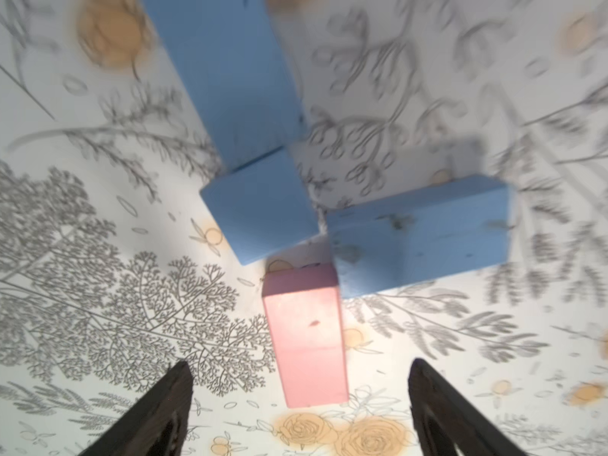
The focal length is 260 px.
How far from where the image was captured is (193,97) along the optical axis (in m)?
0.071

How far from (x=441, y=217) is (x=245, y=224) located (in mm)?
66

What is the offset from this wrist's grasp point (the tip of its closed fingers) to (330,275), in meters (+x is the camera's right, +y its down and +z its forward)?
(0.013, -0.032, 0.007)

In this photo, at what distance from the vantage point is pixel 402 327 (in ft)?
0.402

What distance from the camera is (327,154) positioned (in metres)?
0.092

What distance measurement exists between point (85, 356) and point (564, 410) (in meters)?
0.257

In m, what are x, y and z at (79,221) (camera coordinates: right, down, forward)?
(-0.087, -0.002, 0.097)

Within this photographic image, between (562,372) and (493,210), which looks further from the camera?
(562,372)

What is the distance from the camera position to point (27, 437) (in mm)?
142

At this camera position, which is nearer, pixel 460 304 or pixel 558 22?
pixel 558 22

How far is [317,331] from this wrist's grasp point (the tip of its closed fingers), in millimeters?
15

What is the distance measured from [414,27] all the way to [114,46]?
0.092 metres

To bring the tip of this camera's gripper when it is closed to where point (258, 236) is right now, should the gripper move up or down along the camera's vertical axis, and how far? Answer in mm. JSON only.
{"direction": "up", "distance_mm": 47}

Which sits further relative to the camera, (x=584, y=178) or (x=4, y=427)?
(x=4, y=427)

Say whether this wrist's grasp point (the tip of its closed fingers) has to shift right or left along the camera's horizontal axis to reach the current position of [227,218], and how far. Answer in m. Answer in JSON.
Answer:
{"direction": "left", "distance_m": 0.023}

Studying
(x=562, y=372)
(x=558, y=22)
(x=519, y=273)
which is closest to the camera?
(x=558, y=22)

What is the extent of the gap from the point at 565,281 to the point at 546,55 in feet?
0.292

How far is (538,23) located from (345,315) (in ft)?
0.382

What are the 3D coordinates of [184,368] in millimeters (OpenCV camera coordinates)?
(-47, 52, 99)

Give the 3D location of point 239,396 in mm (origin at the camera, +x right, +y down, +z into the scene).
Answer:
(-35, 84, 135)

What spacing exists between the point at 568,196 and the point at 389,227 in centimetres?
7.4

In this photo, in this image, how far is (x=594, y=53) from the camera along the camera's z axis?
0.083 meters

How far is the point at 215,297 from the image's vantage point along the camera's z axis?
0.367 ft

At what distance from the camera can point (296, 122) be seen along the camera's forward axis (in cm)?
7.4

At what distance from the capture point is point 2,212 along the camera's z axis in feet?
0.310

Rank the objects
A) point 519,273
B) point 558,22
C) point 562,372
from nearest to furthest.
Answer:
point 558,22 < point 519,273 < point 562,372

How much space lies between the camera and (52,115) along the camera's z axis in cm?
8.3
